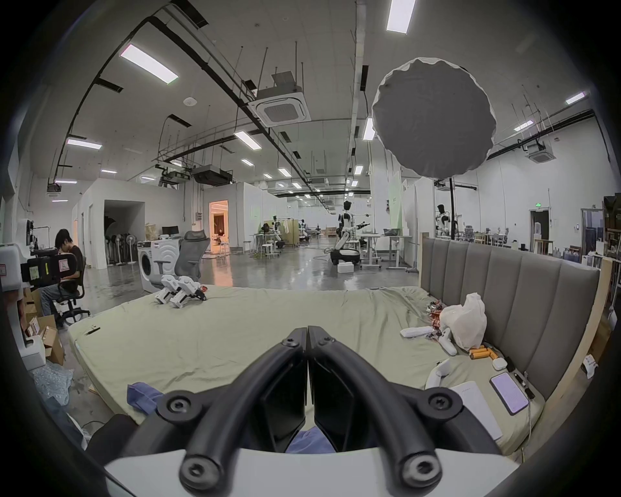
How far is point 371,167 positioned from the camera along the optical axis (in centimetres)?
579.4

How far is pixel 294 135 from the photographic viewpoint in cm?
683.4

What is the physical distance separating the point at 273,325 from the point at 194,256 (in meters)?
1.908

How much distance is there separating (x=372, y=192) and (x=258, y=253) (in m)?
4.390

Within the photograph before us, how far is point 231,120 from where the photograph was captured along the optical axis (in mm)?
5124

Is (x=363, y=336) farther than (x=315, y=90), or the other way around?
(x=315, y=90)

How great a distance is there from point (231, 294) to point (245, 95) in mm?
4225

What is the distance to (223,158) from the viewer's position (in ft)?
22.542

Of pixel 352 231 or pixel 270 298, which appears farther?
pixel 352 231

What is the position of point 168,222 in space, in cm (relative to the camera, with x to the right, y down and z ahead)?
(-580.8, -107.9, 600.9)

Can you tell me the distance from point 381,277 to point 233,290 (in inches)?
106.86

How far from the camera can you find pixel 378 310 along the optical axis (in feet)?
2.852

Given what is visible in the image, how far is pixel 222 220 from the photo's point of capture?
7.375 meters

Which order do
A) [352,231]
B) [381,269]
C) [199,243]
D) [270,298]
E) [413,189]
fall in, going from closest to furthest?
1. [270,298]
2. [199,243]
3. [413,189]
4. [381,269]
5. [352,231]

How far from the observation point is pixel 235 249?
23.173ft

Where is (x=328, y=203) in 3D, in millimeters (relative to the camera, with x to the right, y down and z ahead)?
(733, -1912, 7550)

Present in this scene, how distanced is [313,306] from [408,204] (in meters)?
3.639

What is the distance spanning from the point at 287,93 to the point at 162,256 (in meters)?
3.425

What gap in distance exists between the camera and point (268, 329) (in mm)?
740

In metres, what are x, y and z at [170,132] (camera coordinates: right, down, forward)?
(-5.721, -4.745, 5.008)

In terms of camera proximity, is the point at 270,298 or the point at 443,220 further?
the point at 443,220

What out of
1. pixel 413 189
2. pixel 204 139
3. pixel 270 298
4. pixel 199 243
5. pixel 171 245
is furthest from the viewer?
pixel 204 139

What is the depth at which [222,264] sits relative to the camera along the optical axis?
4881 mm
